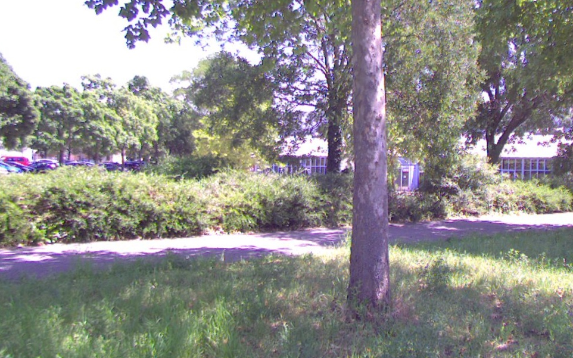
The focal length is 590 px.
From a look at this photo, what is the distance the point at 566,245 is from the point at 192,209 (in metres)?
7.44

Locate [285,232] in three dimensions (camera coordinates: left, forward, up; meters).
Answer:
(0.01, 13.44, -1.16)

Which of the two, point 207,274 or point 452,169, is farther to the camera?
point 452,169

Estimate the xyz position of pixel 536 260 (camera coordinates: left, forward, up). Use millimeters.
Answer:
(-3657, 8350, -1147)

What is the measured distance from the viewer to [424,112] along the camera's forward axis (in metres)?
19.3

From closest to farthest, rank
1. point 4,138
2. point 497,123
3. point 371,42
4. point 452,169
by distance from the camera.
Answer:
point 371,42, point 452,169, point 497,123, point 4,138

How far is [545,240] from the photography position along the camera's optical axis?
10965 millimetres

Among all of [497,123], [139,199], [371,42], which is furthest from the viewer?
[497,123]

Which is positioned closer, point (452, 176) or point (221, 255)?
point (221, 255)

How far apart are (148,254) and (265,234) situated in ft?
11.2

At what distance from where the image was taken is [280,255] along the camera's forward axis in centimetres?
922

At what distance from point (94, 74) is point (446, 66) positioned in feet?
181

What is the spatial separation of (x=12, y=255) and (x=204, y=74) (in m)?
11.5

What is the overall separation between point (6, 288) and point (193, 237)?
233 inches

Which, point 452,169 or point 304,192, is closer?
point 304,192

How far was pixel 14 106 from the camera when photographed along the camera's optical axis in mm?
39757

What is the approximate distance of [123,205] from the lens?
11711 millimetres

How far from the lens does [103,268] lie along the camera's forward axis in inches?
299

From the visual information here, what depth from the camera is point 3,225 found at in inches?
415

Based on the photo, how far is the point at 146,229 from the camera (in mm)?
12041

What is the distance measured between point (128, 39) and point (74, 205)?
192 inches

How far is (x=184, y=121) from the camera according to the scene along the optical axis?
80.2 m

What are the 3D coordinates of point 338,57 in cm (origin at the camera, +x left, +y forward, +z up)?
(-187, 2080, 412)
